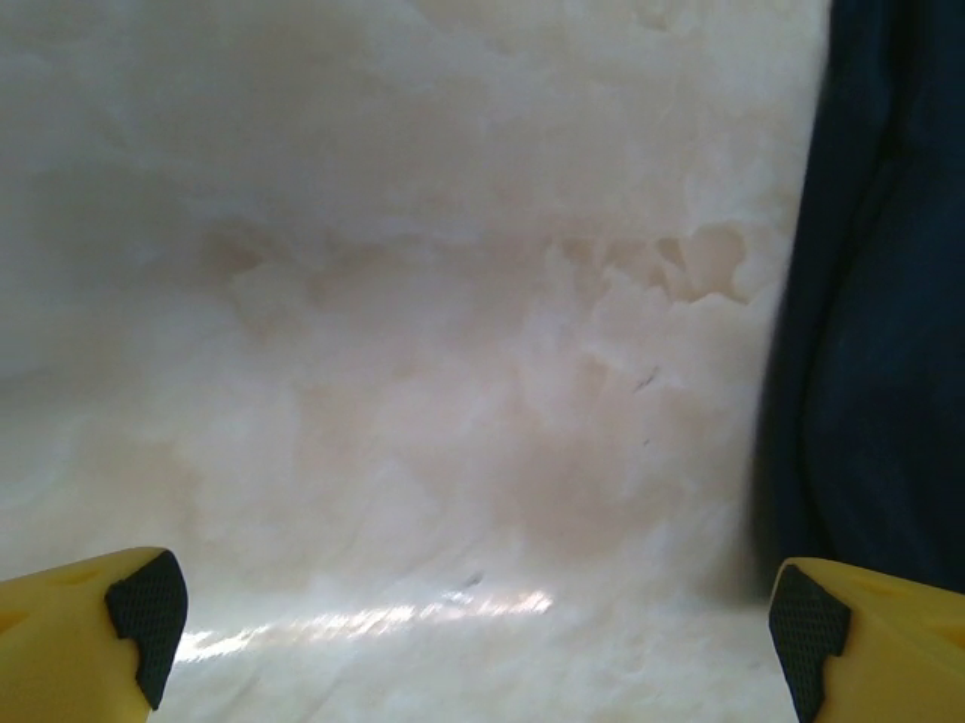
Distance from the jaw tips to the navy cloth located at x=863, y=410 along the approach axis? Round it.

about 13 centimeters

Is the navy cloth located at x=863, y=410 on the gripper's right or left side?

right

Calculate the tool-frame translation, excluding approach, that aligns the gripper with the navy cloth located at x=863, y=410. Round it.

15 centimeters to the right, 4 centimeters down

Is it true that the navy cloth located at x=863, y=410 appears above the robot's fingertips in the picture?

yes

